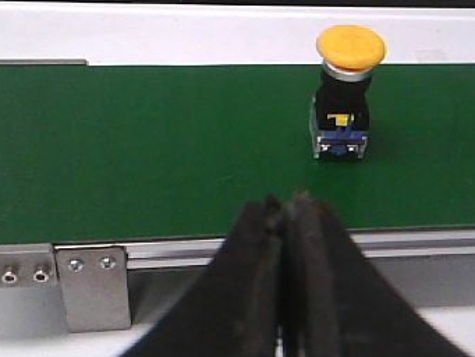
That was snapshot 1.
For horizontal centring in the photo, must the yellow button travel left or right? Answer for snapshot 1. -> left
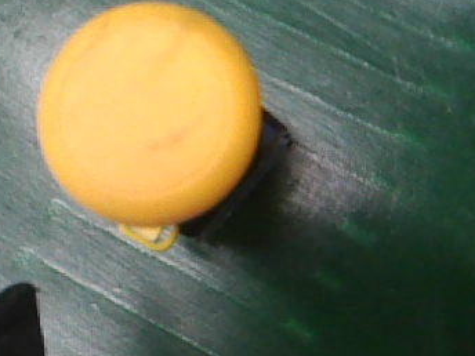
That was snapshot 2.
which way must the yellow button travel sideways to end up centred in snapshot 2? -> right
